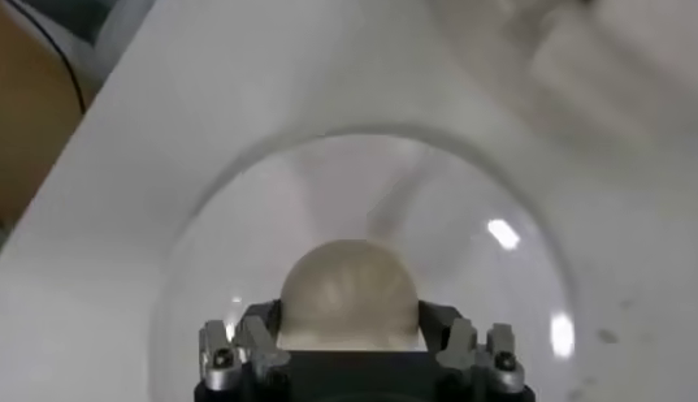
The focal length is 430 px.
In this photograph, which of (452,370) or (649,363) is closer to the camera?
(452,370)

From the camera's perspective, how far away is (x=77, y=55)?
80.2cm

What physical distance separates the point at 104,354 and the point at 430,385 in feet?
0.88

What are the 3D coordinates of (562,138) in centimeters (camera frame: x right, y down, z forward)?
(17.2, -5.0, 35.8)

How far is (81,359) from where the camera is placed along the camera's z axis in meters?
0.31

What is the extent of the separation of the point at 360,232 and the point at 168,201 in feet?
0.48

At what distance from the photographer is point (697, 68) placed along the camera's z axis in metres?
0.16

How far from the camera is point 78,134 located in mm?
312

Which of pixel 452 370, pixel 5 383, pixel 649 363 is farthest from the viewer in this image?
pixel 649 363

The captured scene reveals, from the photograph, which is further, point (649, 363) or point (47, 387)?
point (649, 363)

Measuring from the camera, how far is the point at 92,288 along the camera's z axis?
1.013ft

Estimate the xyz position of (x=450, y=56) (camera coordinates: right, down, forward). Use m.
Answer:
(0.080, -0.114, 0.349)

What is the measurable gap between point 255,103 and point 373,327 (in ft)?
0.65

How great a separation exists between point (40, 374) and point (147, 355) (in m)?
0.08

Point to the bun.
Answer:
[349,294]

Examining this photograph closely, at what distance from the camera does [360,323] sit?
0.21 meters

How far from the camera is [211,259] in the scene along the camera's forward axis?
0.31 metres

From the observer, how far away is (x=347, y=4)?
13.40 inches
